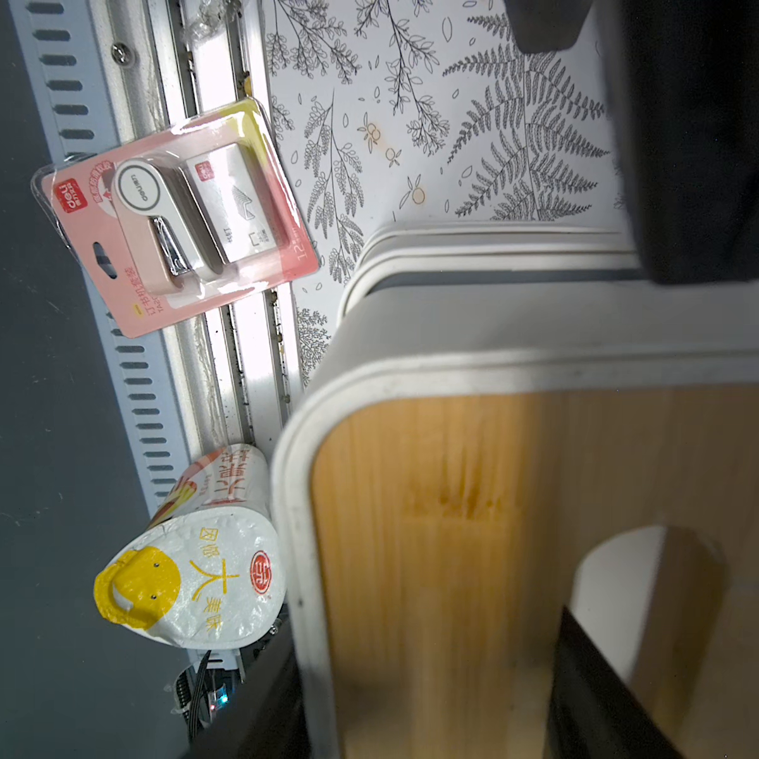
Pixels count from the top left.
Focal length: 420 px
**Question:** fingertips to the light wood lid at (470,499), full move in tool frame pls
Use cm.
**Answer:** right 0.6 centimeters, up 4.4 centimeters, back 1.2 centimeters

